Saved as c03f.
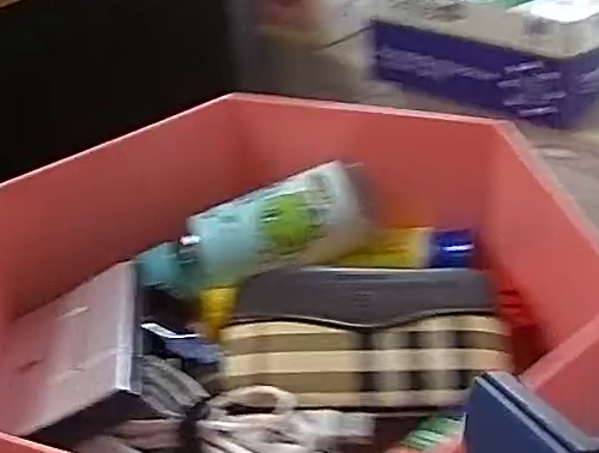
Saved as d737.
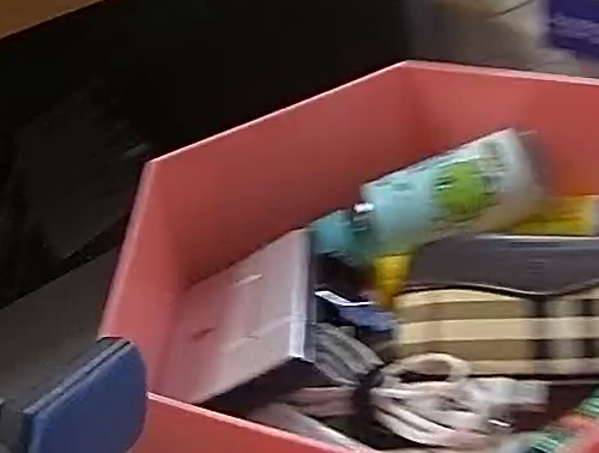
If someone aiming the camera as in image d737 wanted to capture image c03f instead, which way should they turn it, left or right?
right
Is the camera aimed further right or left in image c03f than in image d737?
right
